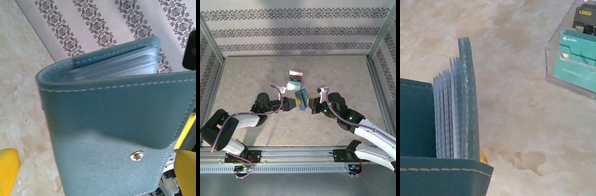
[request] Looking at this photo, what's the depth of point column 430, row 40, in mm? Tell me briefly.
[reply] The estimated depth of point column 430, row 40 from the camera is 581 mm.
[request] Looking at this photo, what's the depth of the tray at column 555, row 59, in mm? Tell me briefly.
[reply] The estimated depth of the tray at column 555, row 59 from the camera is 385 mm.
[request] Looking at this photo, what's the depth of point column 567, row 48, in mm? Tell me briefly.
[reply] The estimated depth of point column 567, row 48 from the camera is 371 mm.
[request] Looking at this photo, what's the depth of point column 558, row 1, in mm? Tell me briefly.
[reply] The estimated depth of point column 558, row 1 from the camera is 494 mm.
[request] Looking at this photo, what's the depth of point column 585, row 33, in mm? Tell me briefly.
[reply] The estimated depth of point column 585, row 33 from the camera is 358 mm.
[request] Looking at this photo, what's the depth of point column 517, row 29, in mm? Tell me briefly.
[reply] The estimated depth of point column 517, row 29 from the camera is 494 mm.
[request] What's the distance from my viewpoint to point column 583, row 125, in mm? Tell me briefly.
[reply] The distance from the camera to point column 583, row 125 is 349 mm.
[request] Is point column 434, row 190 less than 100 mm out from the lens?
[reply] Yes
